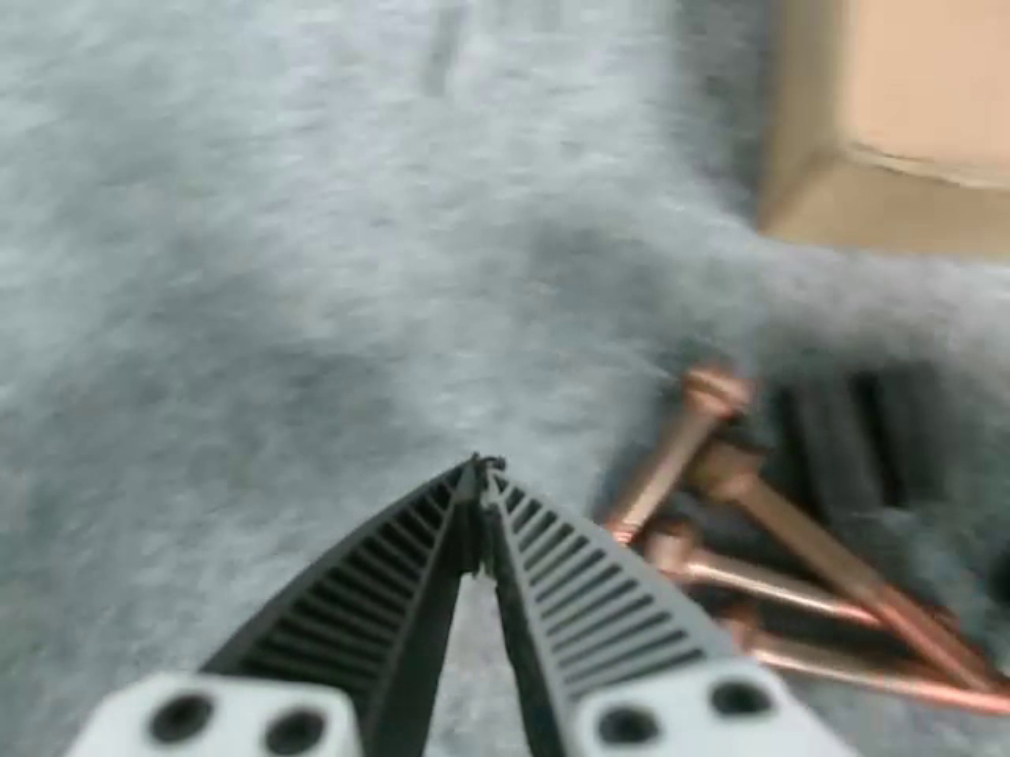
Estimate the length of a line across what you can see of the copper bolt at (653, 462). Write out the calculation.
Physical size ≈ 4.5 cm
Edge pixels: (612, 511), (730, 373)
Apparent size = √((730 − 612)² + (511 − 373)²) = 182 px
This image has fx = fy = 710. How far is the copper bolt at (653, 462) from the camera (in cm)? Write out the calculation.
Distance from the camera = focal length × physical size ÷ apparent size = 710 × 4.5 ÷ 182 = 17.6 cm
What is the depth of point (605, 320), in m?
0.194
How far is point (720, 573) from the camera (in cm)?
16.8
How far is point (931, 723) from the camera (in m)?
0.168
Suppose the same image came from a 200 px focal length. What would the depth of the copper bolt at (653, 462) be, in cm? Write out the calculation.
Distance from the camera = focal length × physical size ÷ apparent size = 200 × 4.5 ÷ 182 = 4.9 cm
